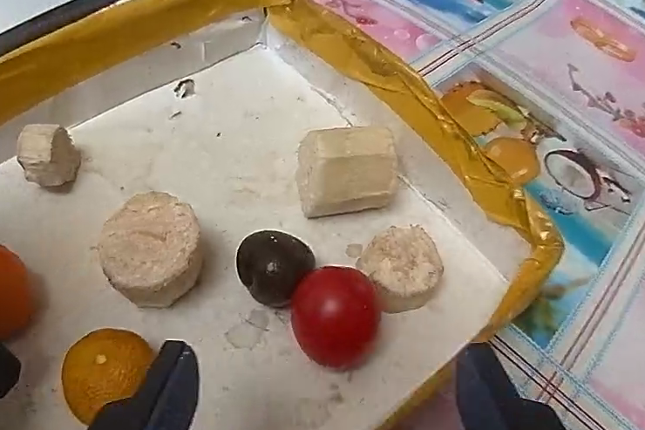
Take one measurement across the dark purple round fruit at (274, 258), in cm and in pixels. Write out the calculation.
Real size ≈ 2.4 cm
Edge pixels: (251, 294), (291, 235)
Apparent size = √((291 - 251)² + (294 - 235)²) = 71 px
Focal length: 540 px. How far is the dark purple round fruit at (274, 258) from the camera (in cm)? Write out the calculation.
Depth = focal length · real size / apparent size = 540 · 2.4 / 71 = 18.3 cm
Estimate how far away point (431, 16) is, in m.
0.319
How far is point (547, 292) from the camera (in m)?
0.204
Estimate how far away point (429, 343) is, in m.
0.182
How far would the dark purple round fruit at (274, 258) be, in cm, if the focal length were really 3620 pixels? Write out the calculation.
Depth = focal length · real size / apparent size = 3620 · 2.4 / 71 = 122.4 cm
